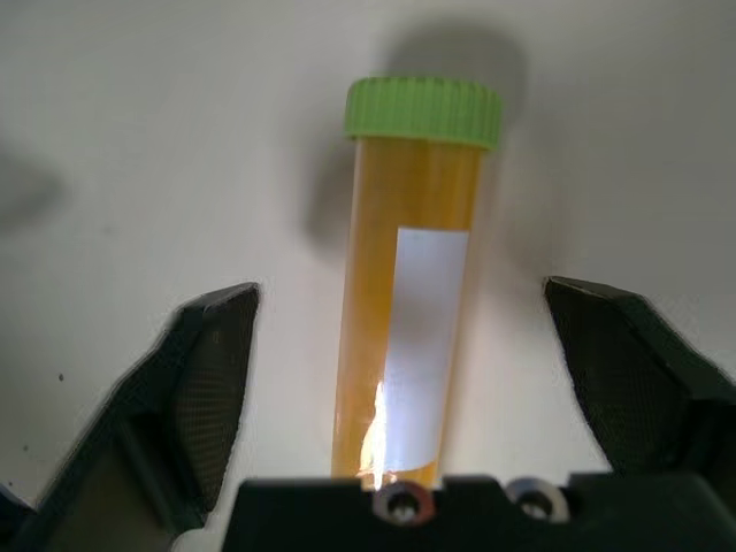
(1) So how far away from us is the yellow tube at [412, 286] in this picture?
Solution: Roughly 10.0 cm
(2) So how far is the point at [322, 294] from the yellow tube at [412, 286]?
Solution: Roughly 3.7 cm
(3) Is the camera closer to the point at [615, 208] than to the point at [297, 352]? (yes/no)
Solution: Yes
(4) what depth is the point at [322, 294] at
Solution: Roughly 12.9 cm
